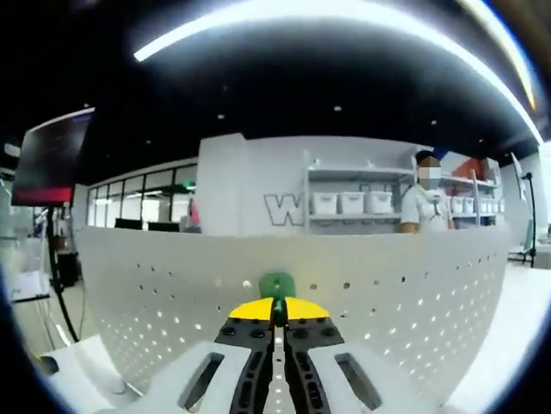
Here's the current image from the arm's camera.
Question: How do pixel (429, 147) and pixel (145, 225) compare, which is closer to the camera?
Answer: Pixel (429, 147).

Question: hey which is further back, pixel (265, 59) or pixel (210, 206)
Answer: Pixel (210, 206).

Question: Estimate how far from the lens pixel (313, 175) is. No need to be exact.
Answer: Approximately 7 feet.

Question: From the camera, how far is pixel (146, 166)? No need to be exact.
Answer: Approximately 12 feet.

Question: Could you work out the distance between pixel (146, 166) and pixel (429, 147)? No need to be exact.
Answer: Approximately 20 feet.

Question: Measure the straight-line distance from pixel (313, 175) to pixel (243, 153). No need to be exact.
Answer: Approximately 4 feet.

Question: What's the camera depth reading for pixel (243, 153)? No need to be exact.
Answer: Approximately 9 feet.

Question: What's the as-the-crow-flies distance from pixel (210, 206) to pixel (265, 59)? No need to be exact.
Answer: Approximately 7 feet.

